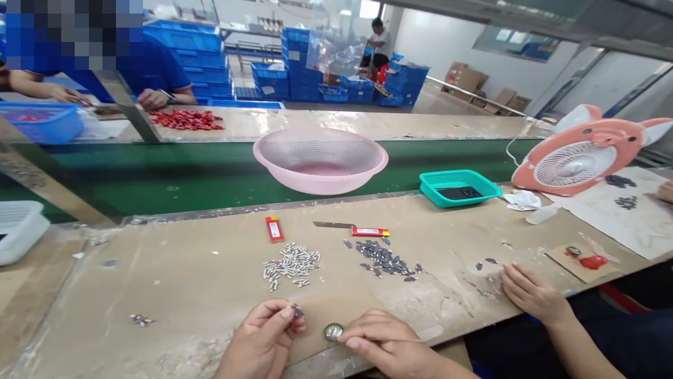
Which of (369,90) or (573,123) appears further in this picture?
(369,90)

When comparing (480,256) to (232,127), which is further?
(232,127)

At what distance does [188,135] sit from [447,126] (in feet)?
3.701

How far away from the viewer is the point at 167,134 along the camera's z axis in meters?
0.805

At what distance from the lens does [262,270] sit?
1.243ft

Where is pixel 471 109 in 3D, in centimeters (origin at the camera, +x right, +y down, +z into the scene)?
(238.3, -181.3, 415.5)

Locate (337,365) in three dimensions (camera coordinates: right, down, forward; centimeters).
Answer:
(0.1, 32.1, 25.6)

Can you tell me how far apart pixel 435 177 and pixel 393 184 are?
0.120m

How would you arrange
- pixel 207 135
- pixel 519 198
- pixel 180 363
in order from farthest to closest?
1. pixel 207 135
2. pixel 519 198
3. pixel 180 363

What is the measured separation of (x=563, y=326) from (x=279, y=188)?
682 millimetres

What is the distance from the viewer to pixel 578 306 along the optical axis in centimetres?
54.8

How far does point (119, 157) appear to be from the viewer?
0.695 m

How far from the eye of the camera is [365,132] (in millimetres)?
993

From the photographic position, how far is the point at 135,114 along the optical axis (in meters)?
0.685

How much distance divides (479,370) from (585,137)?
2.768 feet

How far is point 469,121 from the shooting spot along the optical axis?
1361 millimetres

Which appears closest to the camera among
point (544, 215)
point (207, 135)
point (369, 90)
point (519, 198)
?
point (544, 215)

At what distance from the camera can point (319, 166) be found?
64.6 centimetres

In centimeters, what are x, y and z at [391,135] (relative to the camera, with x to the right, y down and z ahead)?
(23.8, -29.5, 100.2)

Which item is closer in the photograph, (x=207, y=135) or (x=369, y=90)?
(x=207, y=135)

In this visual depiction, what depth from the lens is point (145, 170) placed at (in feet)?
2.109

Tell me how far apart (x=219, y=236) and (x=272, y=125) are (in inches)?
27.00

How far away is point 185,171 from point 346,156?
0.450 metres
